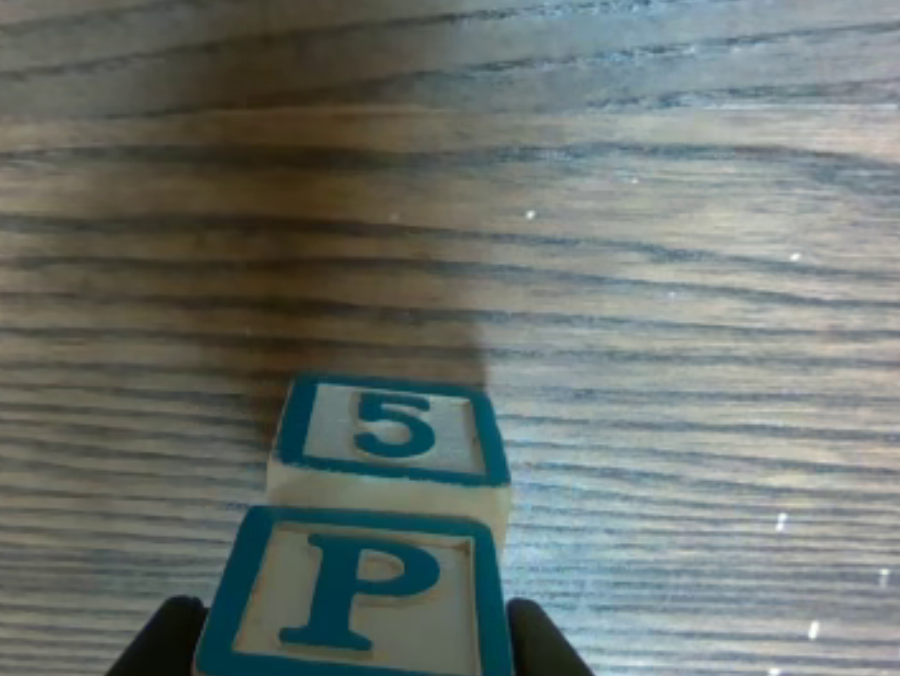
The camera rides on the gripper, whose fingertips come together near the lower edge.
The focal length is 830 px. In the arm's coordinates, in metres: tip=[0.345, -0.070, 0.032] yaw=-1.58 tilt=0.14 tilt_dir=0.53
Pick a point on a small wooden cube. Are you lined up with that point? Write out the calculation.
Small wooden cube: at (354, 664)
Where the gripper would land: (322, 649)
Gap right in the picture ≈ 0.004 m
Gap up in the picture ≈ 0.011 m
Picture right, in the arm's axes = (cos(yaw), sin(yaw)) = (cos(-1.58), sin(-1.58)) = (-0.009, -1.000)
Picture up, in the arm's axes = (-sin(yaw), cos(yaw)) = (1.000, -0.009)
Move = gap right × picture right + gap up × picture up = 0.004 × (-0.009, -1.000) + 0.011 × (1.000, -0.009) = (0.011, -0.004) m
Target = tip + move = (0.345, -0.070) + (0.011, -0.004) = (0.356, -0.074) m
Distance to move = √(0.011² + (-0.004)²) = 0.012 m
Lined up (within 0.02 m)? 0.012 < 0.02, so yes
